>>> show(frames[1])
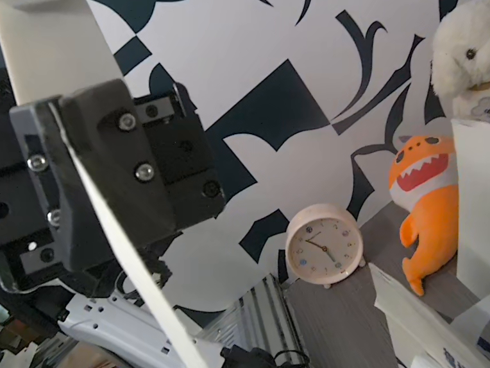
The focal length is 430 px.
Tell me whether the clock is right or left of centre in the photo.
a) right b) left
a
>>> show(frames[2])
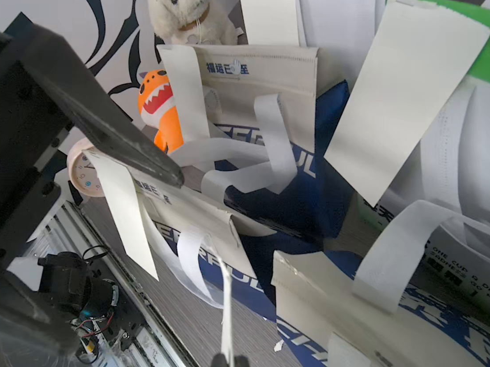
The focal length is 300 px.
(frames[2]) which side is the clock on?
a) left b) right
a
